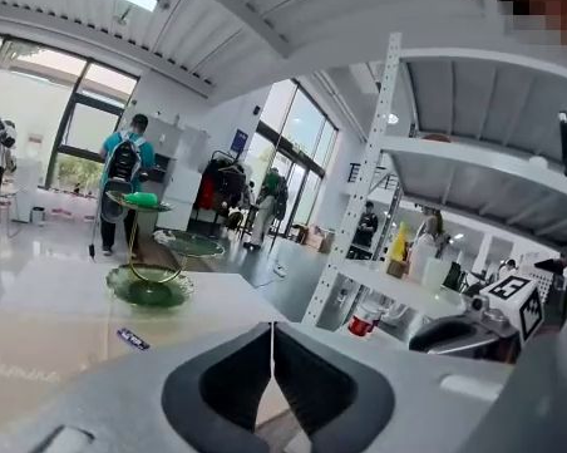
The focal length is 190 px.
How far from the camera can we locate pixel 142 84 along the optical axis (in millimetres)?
2138

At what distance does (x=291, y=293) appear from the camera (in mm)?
2087

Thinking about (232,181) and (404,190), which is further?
(232,181)

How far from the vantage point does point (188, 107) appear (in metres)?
2.81

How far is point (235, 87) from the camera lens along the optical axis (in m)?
2.47

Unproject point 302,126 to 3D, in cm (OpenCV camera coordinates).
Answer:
(61.0, -307.1, 540.9)

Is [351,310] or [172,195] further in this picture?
[172,195]

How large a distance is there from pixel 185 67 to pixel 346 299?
4390 mm

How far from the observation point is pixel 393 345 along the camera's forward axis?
2.611ft

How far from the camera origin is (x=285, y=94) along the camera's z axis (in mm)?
4585

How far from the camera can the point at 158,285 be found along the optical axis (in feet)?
1.61

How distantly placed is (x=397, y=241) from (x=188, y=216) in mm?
3021

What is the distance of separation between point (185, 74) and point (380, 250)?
3.81 meters

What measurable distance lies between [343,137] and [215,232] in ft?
19.19

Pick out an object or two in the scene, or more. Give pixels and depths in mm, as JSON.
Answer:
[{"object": "green three-tier dish stand", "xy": [148, 284], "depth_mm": 469}]

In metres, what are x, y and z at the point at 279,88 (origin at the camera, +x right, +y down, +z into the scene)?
(-0.086, -3.663, 4.395)

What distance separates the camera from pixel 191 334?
0.39 metres

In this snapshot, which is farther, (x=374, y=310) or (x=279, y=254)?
(x=279, y=254)
